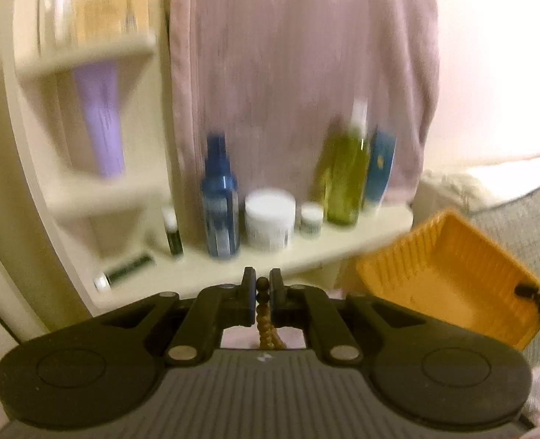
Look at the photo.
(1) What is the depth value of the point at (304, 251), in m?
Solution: 0.345 meters
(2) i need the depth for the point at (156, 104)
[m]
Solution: 0.255 meters
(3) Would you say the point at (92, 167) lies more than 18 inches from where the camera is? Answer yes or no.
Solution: no
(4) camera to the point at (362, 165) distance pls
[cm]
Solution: 34.0 centimeters
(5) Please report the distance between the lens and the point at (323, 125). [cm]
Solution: 32.9 centimeters
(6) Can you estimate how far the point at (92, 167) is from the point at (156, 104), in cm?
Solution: 9.3 centimeters
